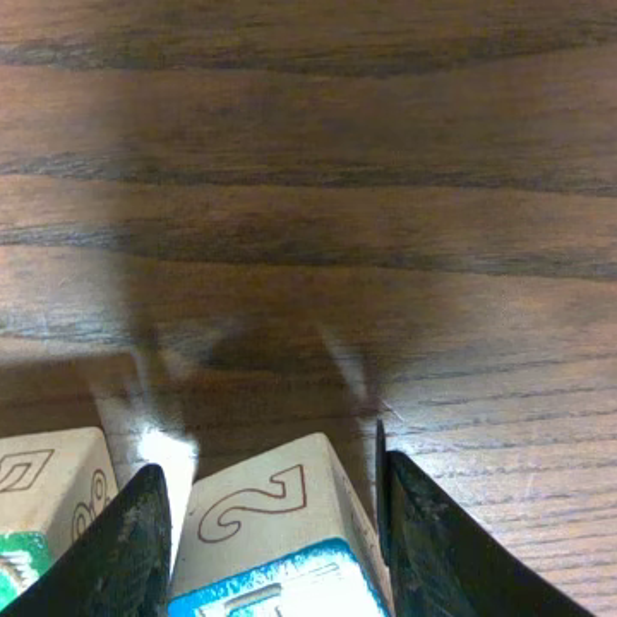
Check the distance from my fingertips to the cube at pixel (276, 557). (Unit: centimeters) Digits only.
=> 1.6
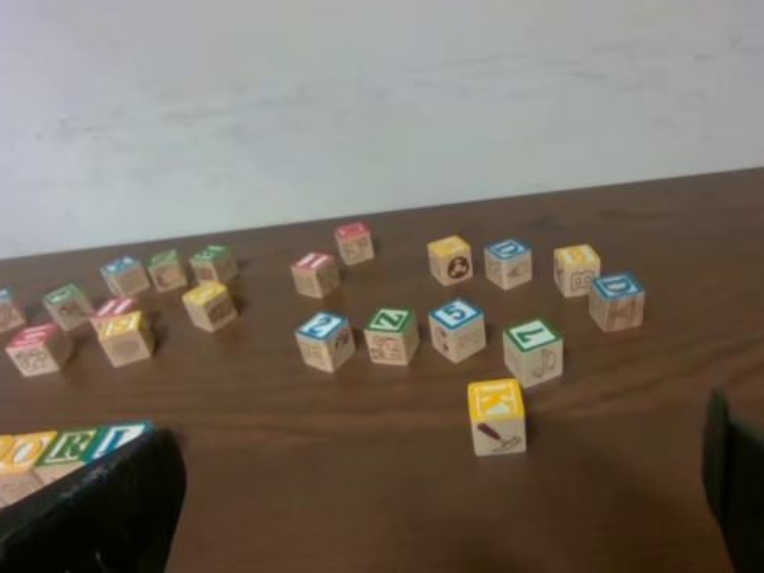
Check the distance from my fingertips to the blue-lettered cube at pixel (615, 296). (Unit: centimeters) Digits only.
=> 30.2
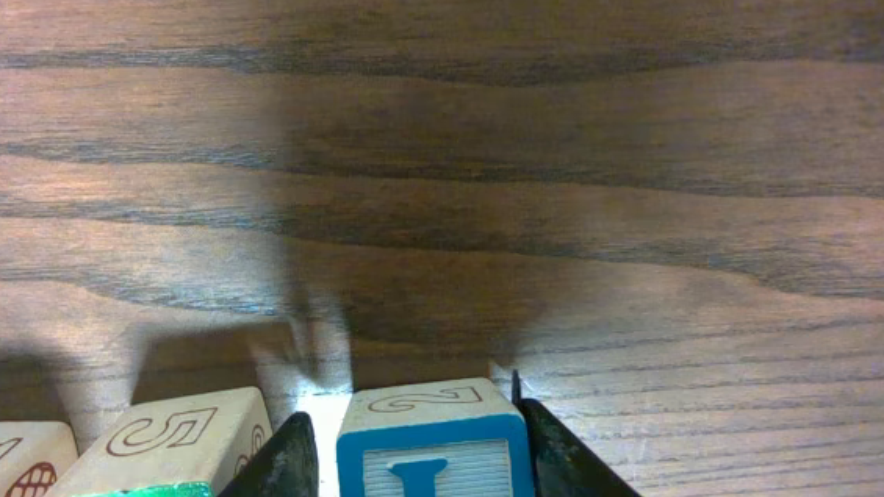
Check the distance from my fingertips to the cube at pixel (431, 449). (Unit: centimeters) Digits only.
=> 1.5
